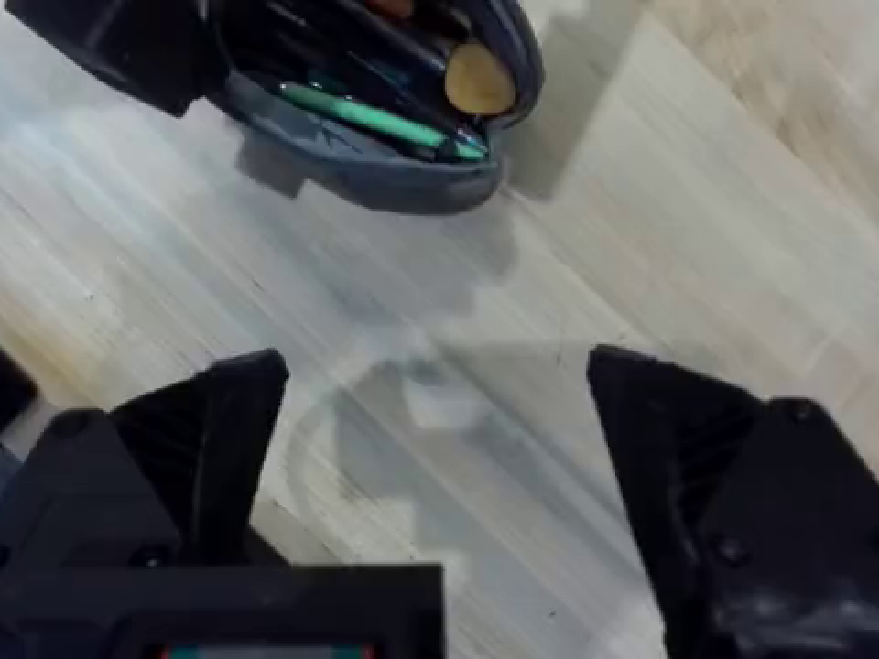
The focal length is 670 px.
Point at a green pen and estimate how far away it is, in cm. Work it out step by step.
Position in the image: (348, 110)
Edges: (278, 87), (485, 156)
Size in the image = √((485 - 278)² + (156 - 87)²) = 218 px
Physical size ≈ 11.7 cm
Distance = focal length · physical size / size in the image = 670 · 11.7 / 218 = 36.0 cm
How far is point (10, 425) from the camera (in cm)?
39.8
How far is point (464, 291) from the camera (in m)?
0.39
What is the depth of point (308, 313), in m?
0.40
